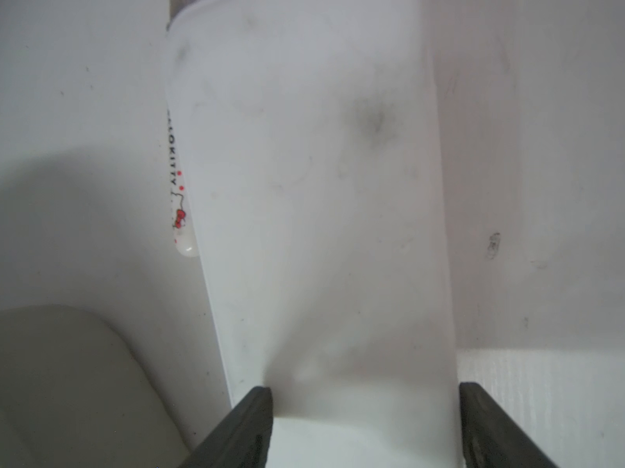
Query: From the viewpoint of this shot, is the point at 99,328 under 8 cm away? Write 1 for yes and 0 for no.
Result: 0
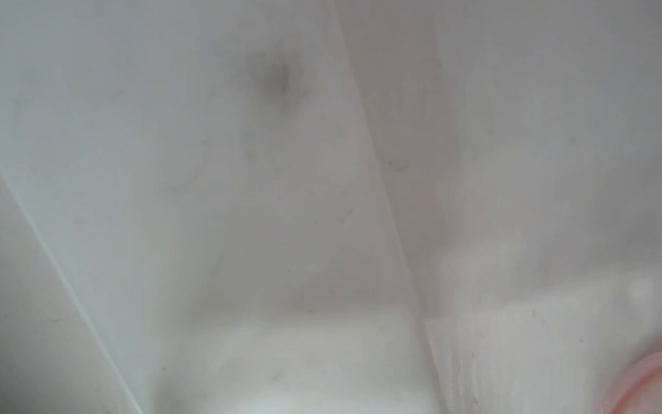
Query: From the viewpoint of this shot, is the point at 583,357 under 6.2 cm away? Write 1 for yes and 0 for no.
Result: 0
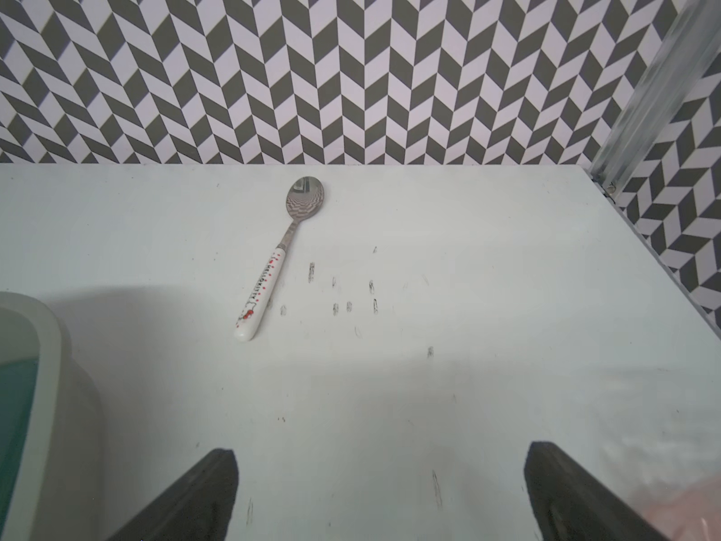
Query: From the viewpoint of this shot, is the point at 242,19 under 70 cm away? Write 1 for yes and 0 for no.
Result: 1
